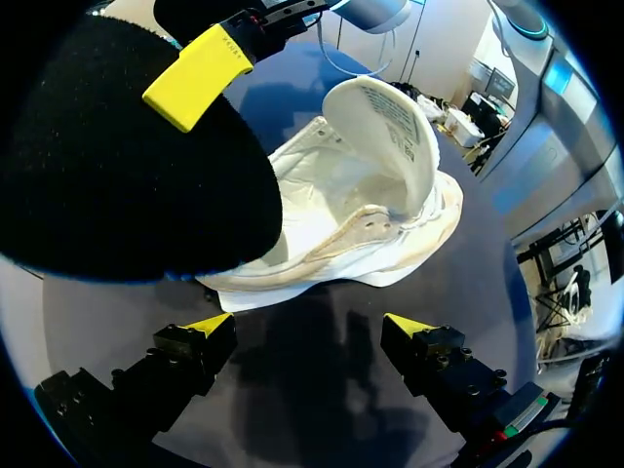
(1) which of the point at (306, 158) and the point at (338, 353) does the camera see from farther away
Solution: the point at (338, 353)
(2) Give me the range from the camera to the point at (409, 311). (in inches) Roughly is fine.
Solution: around 7 inches
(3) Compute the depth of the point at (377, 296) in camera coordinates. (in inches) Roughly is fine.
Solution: around 8 inches
